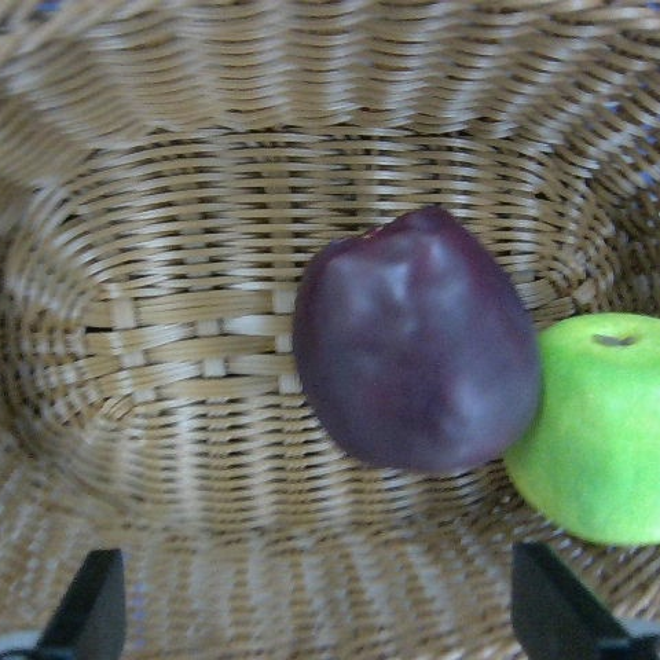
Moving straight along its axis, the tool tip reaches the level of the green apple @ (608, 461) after 5.6 cm.
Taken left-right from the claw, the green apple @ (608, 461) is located 10.3 cm right.
